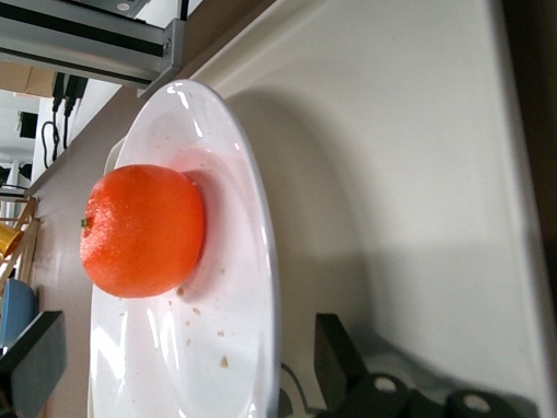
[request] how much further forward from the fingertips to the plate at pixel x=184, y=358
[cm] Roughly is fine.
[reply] about 6 cm
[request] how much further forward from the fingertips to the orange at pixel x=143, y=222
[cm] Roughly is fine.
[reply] about 4 cm
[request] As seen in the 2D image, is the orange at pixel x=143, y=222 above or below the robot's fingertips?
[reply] above
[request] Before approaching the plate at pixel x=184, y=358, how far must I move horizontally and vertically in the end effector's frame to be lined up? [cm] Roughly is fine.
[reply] left by 1 cm, down by 5 cm
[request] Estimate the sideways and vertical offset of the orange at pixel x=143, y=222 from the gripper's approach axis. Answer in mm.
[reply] left by 27 mm, up by 29 mm
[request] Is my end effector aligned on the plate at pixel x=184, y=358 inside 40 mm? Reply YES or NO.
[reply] NO
